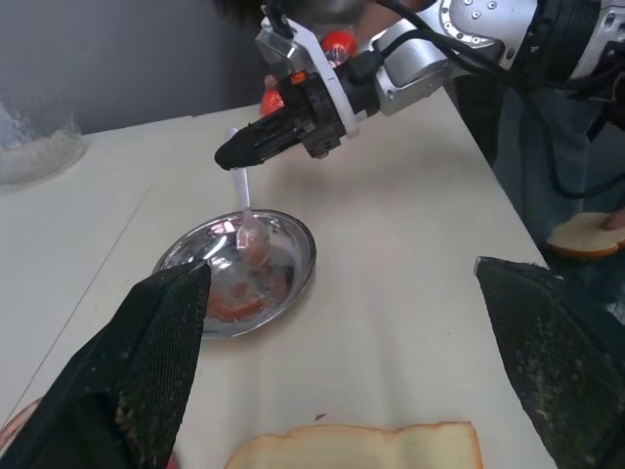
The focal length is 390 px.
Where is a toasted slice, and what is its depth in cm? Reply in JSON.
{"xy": [443, 445], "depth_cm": 19.1}
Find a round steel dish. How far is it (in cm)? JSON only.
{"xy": [211, 241], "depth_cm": 34.9}
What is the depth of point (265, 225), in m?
0.342
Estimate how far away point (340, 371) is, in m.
0.245
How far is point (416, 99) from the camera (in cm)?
30.7
